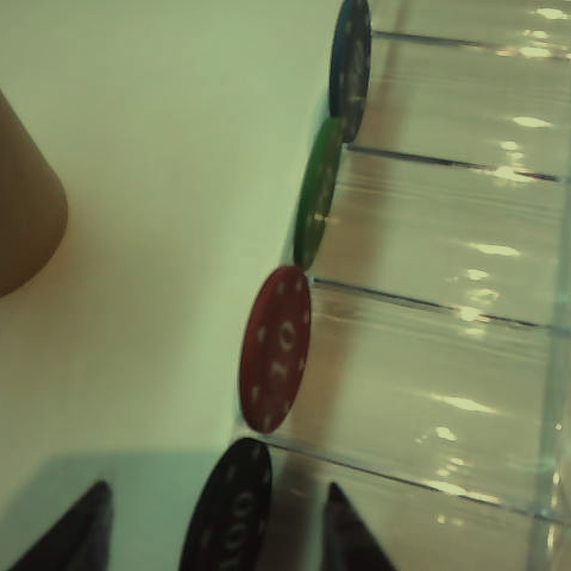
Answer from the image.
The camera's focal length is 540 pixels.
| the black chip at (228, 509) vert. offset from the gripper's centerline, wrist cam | 0.8 cm down. |
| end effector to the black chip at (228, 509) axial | 0.5 cm. |
